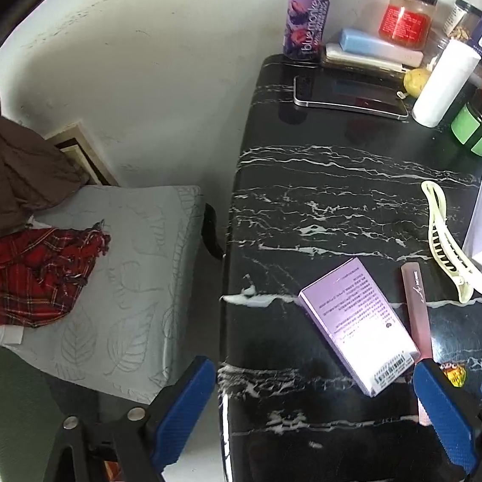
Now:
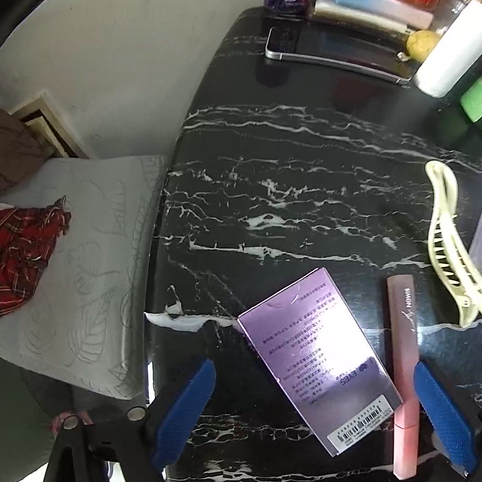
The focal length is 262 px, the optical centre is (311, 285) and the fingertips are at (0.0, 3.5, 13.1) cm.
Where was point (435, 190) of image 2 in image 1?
[429, 201]
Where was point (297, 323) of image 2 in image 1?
[342, 294]
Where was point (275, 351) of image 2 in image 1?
[328, 313]
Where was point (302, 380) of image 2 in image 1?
[347, 334]
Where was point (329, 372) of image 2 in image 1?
[366, 330]
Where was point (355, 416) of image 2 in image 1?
[386, 362]
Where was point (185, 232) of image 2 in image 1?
[254, 237]
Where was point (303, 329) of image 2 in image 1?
[346, 298]
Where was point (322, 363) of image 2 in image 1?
[360, 322]
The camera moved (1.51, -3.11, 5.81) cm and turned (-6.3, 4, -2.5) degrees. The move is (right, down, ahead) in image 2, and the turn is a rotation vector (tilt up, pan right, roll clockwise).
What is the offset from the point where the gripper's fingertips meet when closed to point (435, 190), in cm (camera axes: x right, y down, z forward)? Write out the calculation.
Match in image 1: (429, 201)
Lens distortion: too large to triangulate
Estimated depth ~ 13.3 cm
Right of the camera ~ 7.2 cm
Down from the camera ~ -5.5 cm
Offset = (right, down, depth) - fingertips = (7.2, -5.5, 13.3) - (0.0, 3.5, 13.1) = (7.2, -9.0, 0.2) cm
Between the fingers? no
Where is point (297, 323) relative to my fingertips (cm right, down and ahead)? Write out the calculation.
Match in image 1: (342, 294)
Lens distortion: small
Without the rotation = (342, 294) rotated by (6.3, -4, 2.5) degrees = (324, 266)
Disparity in y = 266 - 323 = -57 px
Pixels from centre = 266 - 285 = -19 px
Depth = (focal length * move down - pixels from centre * move ahead) / disparity = (262 * (-3.11) - (-19) * 5.81) / (-57) = (-814.82 - (-110.39)) / (-57) = -704.43 / (-57) = 12.4 cm
Right of the camera = (x - centre x) * depth / focal length = (297 - 311) * 12.4 / 262 = -0.7 cm
Down from the camera = (y - centre y) * depth / focal length = (323 - 285) * 12.4 / 262 = 1.8 cm
Offset = (right, down, depth) - fingertips = (-0.7, 1.8, 12.4) - (0.0, 3.5, 13.1) = (-0.7, -1.7, -0.7) cm
Between the fingers? maybe
